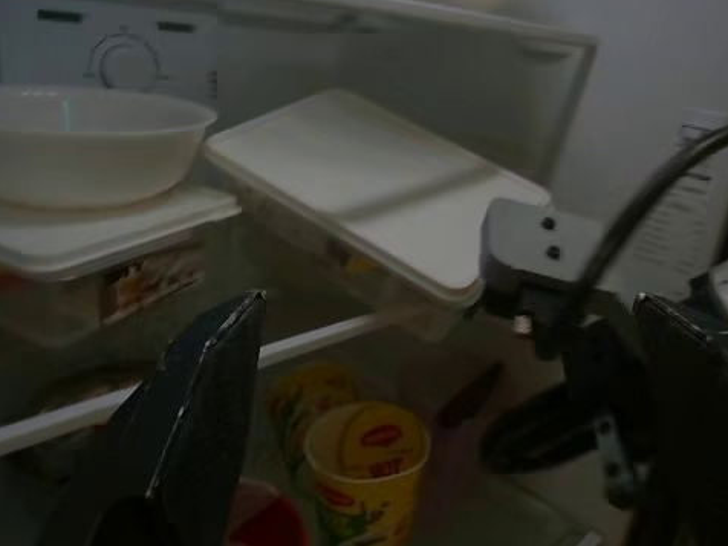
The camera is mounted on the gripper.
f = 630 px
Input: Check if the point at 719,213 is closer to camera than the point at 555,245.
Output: no
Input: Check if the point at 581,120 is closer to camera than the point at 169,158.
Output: no
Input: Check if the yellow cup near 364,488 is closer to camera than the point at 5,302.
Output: no
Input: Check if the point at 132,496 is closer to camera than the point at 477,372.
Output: yes
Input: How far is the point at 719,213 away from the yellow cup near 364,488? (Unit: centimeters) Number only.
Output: 29.7
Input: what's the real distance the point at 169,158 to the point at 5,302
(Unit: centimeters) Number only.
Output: 11.3
